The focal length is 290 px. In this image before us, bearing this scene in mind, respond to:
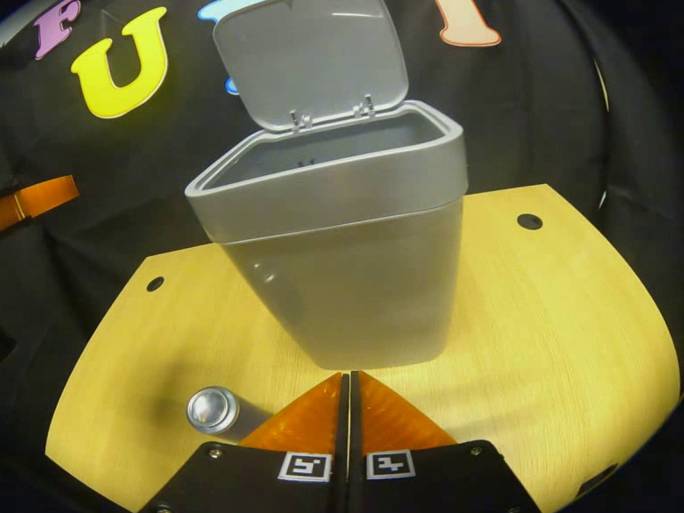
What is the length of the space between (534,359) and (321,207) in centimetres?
31.8

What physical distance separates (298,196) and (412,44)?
0.537 m

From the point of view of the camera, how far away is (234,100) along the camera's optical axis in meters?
0.462

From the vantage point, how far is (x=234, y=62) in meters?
0.231

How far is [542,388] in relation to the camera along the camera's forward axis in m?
0.233

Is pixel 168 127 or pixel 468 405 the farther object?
pixel 168 127

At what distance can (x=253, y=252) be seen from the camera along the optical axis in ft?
0.662

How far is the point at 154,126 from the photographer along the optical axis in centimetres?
46.5

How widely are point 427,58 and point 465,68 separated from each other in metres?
0.091

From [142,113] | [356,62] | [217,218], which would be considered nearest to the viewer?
[217,218]

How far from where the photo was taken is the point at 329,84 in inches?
10.41

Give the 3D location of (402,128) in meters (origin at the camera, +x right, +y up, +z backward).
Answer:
(0.067, 0.164, -0.287)

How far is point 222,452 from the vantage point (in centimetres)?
6.3

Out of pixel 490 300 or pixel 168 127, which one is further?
pixel 168 127

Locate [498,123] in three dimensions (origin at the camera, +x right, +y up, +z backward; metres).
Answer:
(0.362, 0.353, -0.521)

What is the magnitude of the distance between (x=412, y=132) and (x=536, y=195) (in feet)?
1.542

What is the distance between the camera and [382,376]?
31.0cm

